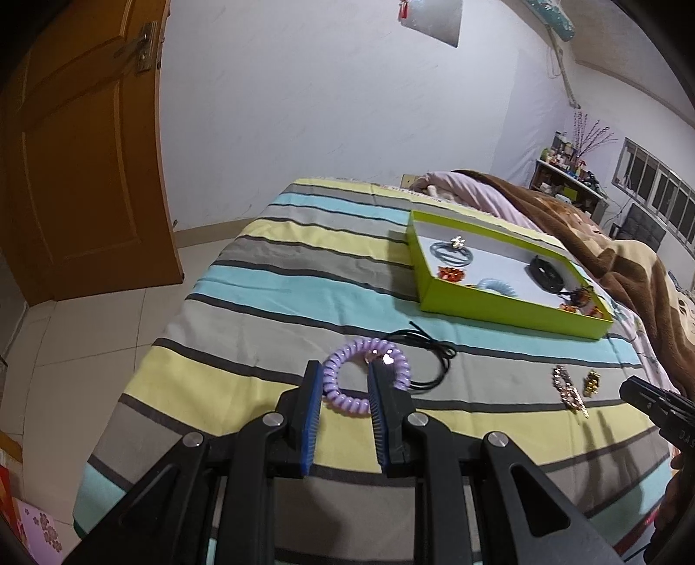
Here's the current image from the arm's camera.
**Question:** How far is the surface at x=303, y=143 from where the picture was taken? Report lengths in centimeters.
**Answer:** Maybe 107.9 centimeters.

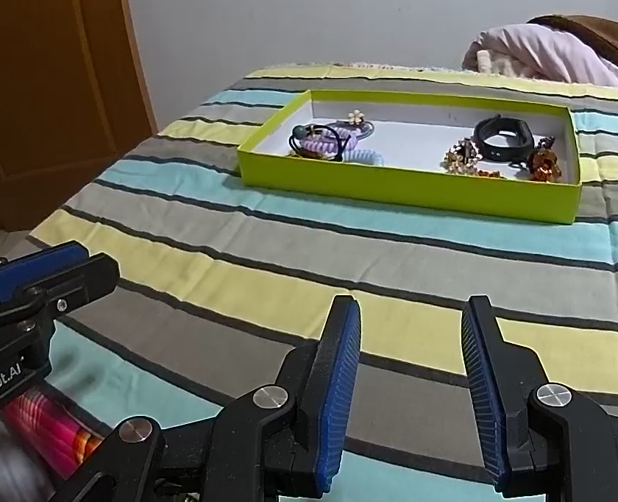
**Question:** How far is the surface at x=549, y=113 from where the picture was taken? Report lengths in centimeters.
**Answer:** Maybe 37.7 centimeters.

